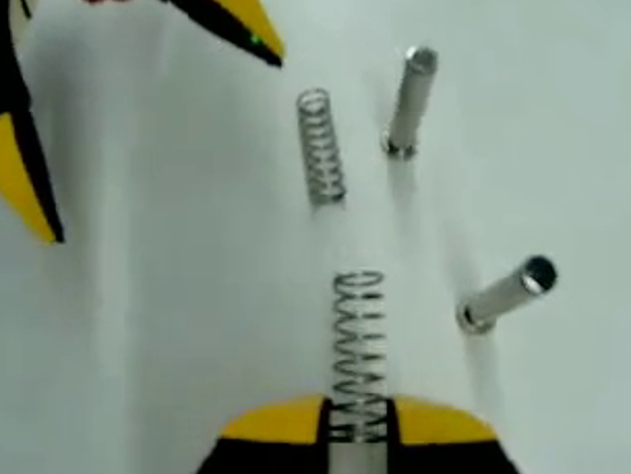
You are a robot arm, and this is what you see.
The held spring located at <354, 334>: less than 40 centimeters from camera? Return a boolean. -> True
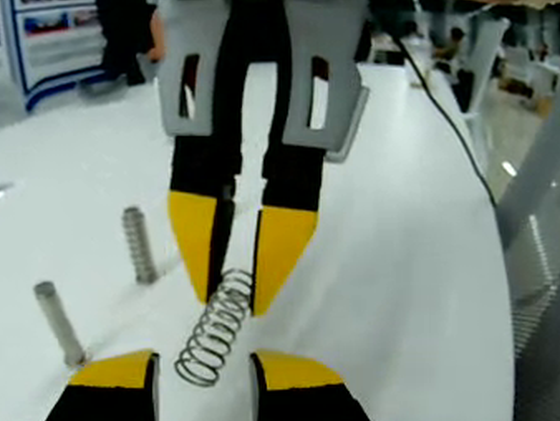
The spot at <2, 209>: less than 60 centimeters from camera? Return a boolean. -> True
